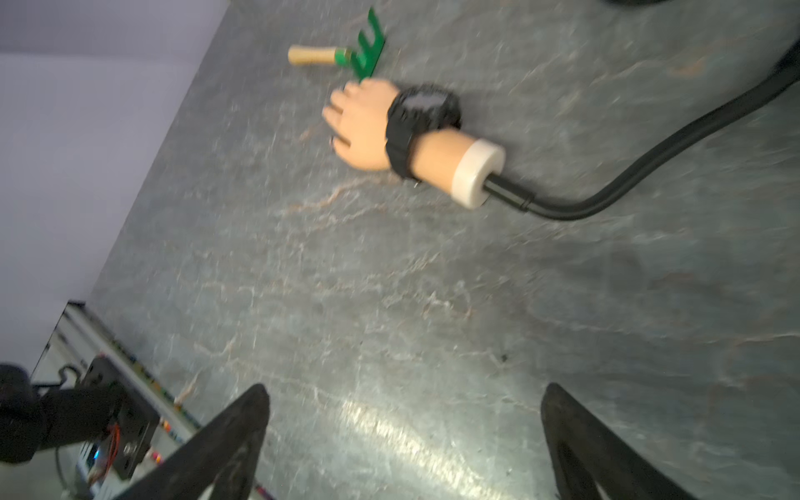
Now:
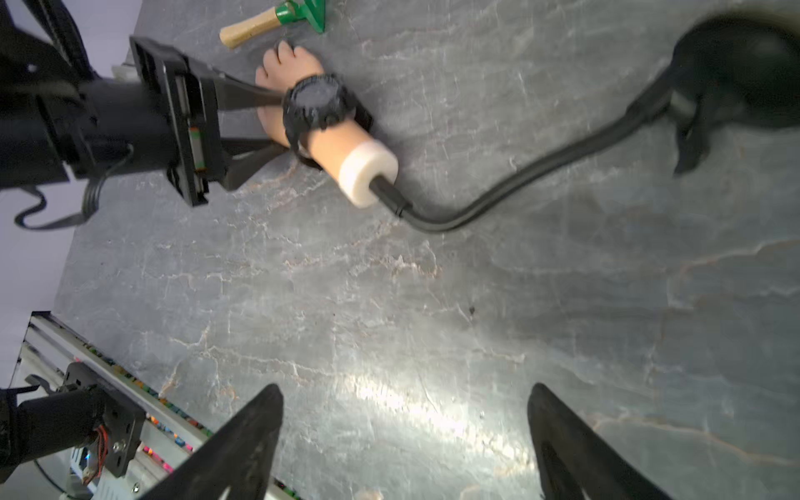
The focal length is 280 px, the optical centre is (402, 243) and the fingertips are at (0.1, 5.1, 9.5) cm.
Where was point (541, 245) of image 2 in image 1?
[580, 300]
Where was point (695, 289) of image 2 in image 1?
[747, 367]
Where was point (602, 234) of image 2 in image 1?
[645, 297]
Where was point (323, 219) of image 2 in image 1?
[359, 247]
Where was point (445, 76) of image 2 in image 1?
[489, 127]
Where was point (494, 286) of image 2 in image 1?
[529, 336]
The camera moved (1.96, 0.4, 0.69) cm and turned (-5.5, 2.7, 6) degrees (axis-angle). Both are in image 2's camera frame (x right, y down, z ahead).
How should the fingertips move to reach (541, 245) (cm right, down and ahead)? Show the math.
In image 1: (580, 300)
Lens distortion: small
Corrected for the turn = (580, 300) rotated by (5.5, -2.7, -6) degrees = (563, 254)
Shift in x = 563 - 541 = 22 px
Pixels from centre = 563 - 402 = 161 px
Depth = (focal length × move right - pixels from centre × move ahead) / shift = (280 × 1.96 - 161 × 0.69) / 22 = (548.8 - 111.09) / 22 = 437.71 / 22 = 19.9 cm
Right of the camera = (x - centre x) × depth / focal length = (541 - 402) × 19.9 / 280 = 9.9 cm
Down from the camera = (y - centre y) × depth / focal length = (245 - 243) × 19.9 / 280 = 0.1 cm
Offset = (right, down, depth) - fingertips = (9.9, 0.1, 19.9) - (0.1, 5.1, 9.5) = (9.8, -5.0, 10.4) cm
Between the fingers? no
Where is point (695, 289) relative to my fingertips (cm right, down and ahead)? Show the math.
In image 1: (747, 367)
Lens distortion: small
Corrected for the turn = (747, 367) rotated by (5.5, -2.7, -6) degrees = (715, 298)
Shift in x = 715 - 695 = 20 px
Pixels from centre = 715 - 402 = 313 px
Depth = (focal length × move right - pixels from centre × move ahead) / shift = (280 × 1.96 - 313 × 0.69) / 20 = (548.8 - 215.97) / 20 = 332.83 / 20 = 16.6 cm
Right of the camera = (x - centre x) × depth / focal length = (695 - 402) × 16.6 / 280 = 17.4 cm
Down from the camera = (y - centre y) × depth / focal length = (289 - 243) × 16.6 / 280 = 2.7 cm
Offset = (right, down, depth) - fingertips = (17.4, 2.7, 16.6) - (0.1, 5.1, 9.5) = (17.3, -2.4, 7.1) cm
Between the fingers? no
